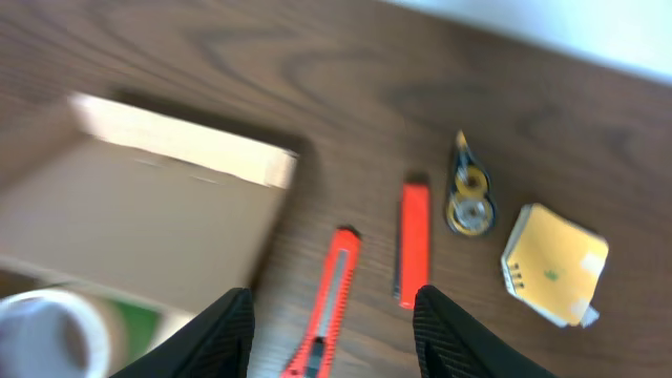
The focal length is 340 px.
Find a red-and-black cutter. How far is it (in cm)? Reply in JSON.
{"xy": [316, 358], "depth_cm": 28.8}
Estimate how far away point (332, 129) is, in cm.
33.2
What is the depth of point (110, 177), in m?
0.28
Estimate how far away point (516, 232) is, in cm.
31.0
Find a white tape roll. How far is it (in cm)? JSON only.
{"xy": [61, 327], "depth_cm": 29.2}
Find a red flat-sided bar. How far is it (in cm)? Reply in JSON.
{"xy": [414, 222], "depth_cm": 30.5}
